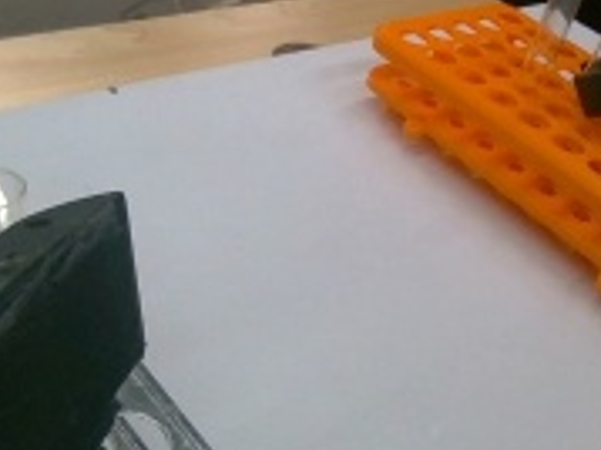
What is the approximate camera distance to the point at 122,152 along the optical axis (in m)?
0.37

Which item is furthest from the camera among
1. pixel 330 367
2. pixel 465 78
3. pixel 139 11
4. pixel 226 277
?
pixel 139 11

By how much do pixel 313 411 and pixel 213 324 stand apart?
54mm

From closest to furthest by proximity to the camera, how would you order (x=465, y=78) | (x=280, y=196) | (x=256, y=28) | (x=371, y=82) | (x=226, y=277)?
(x=226, y=277), (x=280, y=196), (x=465, y=78), (x=371, y=82), (x=256, y=28)

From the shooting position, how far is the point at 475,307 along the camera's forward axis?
0.32 metres

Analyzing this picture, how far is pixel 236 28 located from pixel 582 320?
0.33 m

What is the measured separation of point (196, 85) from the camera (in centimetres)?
42.1

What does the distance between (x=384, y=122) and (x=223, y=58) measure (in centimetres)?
12.9

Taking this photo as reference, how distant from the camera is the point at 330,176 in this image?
37.7 centimetres

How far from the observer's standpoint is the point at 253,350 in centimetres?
28.6

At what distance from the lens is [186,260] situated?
31.7 cm

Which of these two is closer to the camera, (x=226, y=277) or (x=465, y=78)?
(x=226, y=277)

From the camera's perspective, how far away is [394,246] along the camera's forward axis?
1.121 ft

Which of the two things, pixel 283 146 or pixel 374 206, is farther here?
pixel 283 146

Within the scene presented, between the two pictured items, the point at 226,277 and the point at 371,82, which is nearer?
the point at 226,277

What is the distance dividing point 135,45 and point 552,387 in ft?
1.11

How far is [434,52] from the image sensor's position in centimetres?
39.9

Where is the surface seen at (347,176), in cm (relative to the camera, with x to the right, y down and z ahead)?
(2.5, -2.5, 37.9)

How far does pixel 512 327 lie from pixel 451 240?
0.189 ft

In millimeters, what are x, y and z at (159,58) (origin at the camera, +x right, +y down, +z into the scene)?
(-87, -105, 479)

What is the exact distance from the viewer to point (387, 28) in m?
0.41

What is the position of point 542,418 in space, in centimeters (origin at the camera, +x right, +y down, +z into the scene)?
(9.5, 7.6, 27.7)

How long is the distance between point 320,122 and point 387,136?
0.127 feet
